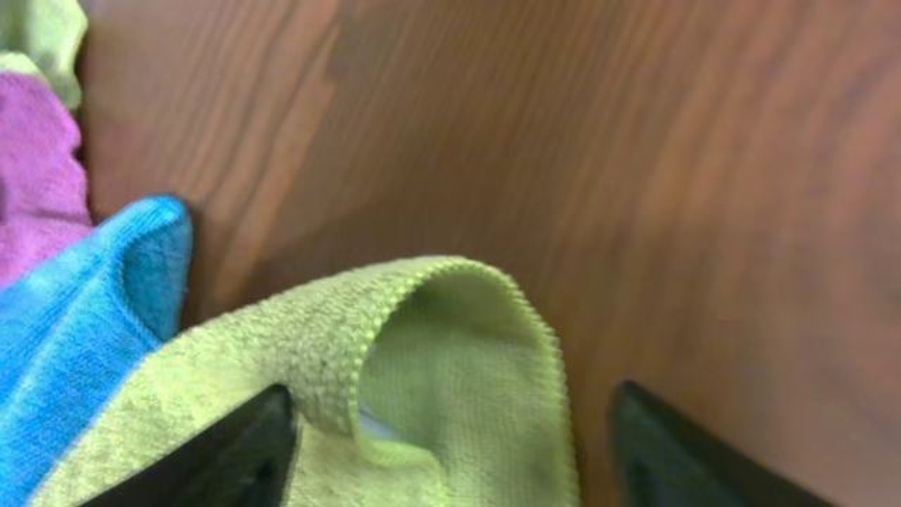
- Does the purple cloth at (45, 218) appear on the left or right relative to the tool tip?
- left
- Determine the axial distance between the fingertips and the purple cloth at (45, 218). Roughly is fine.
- 14 cm
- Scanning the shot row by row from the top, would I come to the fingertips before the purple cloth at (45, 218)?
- no
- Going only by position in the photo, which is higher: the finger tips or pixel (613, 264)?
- pixel (613, 264)
